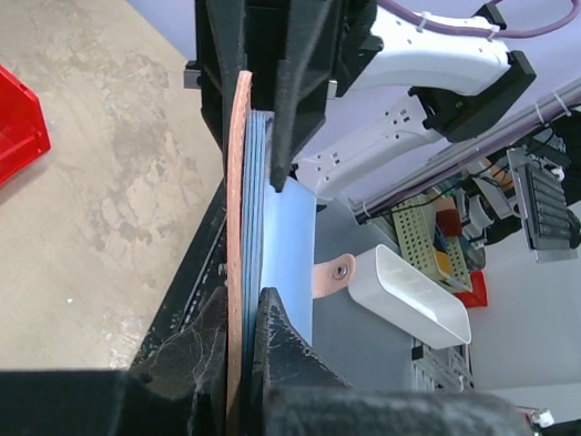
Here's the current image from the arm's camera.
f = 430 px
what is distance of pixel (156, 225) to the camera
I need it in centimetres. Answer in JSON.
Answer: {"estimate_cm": 59.8}
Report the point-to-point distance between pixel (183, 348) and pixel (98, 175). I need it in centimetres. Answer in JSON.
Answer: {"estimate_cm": 53.4}
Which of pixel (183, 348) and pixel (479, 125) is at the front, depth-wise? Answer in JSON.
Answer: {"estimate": "pixel (183, 348)"}
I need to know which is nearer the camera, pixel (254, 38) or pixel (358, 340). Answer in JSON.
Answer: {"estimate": "pixel (254, 38)"}
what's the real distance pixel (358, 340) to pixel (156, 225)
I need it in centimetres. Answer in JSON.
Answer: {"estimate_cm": 43.7}
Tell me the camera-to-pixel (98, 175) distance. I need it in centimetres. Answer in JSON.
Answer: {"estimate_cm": 56.1}
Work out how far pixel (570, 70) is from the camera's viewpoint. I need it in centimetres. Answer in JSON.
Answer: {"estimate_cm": 76.0}
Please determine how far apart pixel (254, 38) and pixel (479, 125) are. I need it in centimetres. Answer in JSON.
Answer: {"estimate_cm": 38.4}
